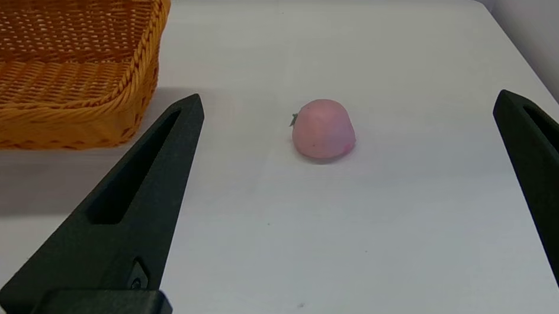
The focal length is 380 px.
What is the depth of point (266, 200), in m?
0.344
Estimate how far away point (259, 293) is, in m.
0.279
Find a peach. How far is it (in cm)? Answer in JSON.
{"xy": [323, 130], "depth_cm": 35.1}
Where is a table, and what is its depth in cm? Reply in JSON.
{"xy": [407, 236], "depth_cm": 31.3}
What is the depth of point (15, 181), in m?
0.368
